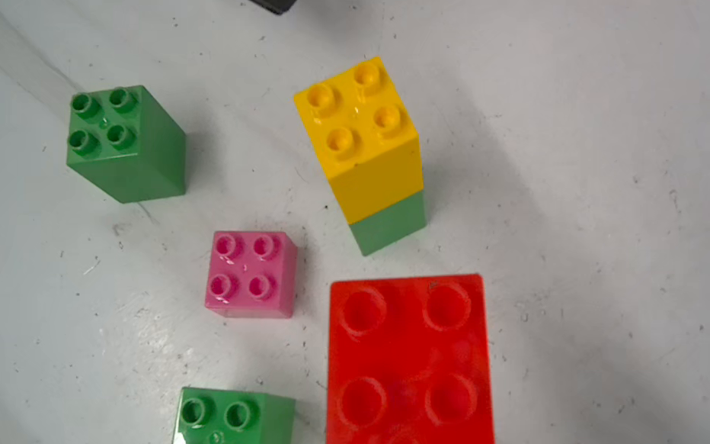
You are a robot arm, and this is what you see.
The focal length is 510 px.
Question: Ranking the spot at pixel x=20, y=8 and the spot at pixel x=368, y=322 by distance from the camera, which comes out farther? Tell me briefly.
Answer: the spot at pixel x=20, y=8

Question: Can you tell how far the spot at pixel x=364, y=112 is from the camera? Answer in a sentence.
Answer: The camera is 6.7 inches from the spot at pixel x=364, y=112.

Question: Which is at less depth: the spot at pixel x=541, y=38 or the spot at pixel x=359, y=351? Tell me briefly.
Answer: the spot at pixel x=359, y=351

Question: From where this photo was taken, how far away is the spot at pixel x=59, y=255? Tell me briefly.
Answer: Around 10.1 inches.

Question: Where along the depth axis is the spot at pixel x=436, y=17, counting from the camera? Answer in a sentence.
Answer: The camera is 10.6 inches from the spot at pixel x=436, y=17.

